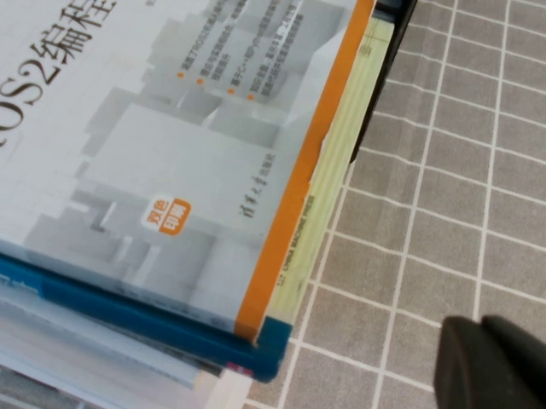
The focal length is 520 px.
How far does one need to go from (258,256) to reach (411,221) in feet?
0.660

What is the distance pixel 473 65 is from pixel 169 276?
0.377m

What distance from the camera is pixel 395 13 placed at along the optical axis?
0.340m

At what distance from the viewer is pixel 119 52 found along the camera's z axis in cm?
21.6

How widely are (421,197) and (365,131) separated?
6.6 cm

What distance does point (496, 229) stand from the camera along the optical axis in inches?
13.98

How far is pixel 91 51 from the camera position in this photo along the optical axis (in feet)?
0.705

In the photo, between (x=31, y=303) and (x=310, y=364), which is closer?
(x=31, y=303)

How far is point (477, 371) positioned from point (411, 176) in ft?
0.966

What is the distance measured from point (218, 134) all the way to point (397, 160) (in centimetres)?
21.2

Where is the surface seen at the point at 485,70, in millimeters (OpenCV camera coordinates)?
(183, -124, 446)

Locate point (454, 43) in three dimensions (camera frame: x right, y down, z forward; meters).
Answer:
(0.162, -0.153, 0.461)

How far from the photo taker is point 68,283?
174 mm

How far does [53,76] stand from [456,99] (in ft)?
1.058

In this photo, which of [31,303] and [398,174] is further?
[398,174]

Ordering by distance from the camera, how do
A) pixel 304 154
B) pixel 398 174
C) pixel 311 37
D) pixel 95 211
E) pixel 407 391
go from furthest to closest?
pixel 398 174, pixel 407 391, pixel 311 37, pixel 304 154, pixel 95 211

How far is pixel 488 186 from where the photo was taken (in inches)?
14.79

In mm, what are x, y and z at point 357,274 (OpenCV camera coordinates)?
(54, 37, 325)

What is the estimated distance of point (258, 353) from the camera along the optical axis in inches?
6.88

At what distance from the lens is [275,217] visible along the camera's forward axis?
0.185 metres

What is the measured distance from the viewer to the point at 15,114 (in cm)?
19.5

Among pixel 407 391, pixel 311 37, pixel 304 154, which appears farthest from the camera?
pixel 407 391

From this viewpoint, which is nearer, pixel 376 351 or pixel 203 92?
pixel 203 92
